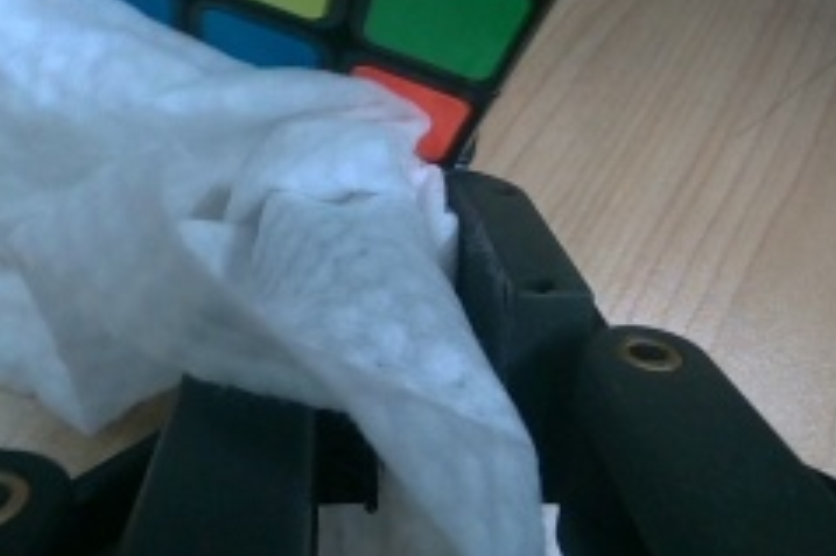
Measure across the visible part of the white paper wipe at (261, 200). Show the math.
Physical span ~ 4.0 cm
Opposite edges: (139, 401), (336, 79)
Apparent span = sqrt((336 - 139)**2 + (401 - 79)**2) = 377 px
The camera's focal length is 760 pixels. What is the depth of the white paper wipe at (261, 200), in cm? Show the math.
Distance = focal length * physical span / apparent span = 760 * 4.0 / 377 = 8.1 cm
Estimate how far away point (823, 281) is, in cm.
12.3
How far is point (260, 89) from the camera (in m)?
0.08
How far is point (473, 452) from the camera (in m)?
0.06
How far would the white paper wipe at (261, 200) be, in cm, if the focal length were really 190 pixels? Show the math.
Distance = focal length * physical span / apparent span = 190 * 4.0 / 377 = 2.0 cm
